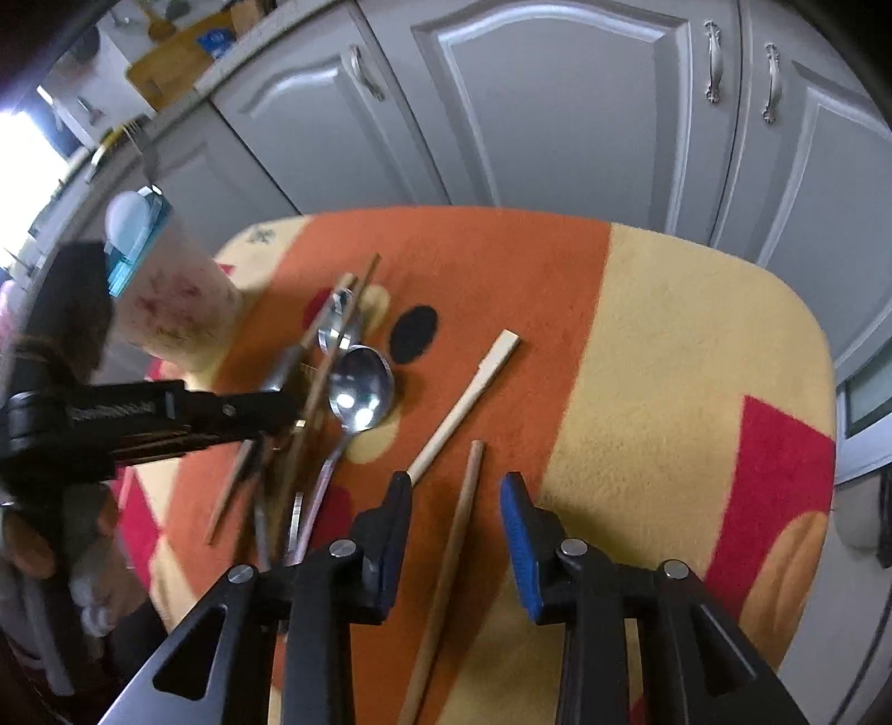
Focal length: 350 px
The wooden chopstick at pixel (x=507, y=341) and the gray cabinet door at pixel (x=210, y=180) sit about 78.1 cm from each other.
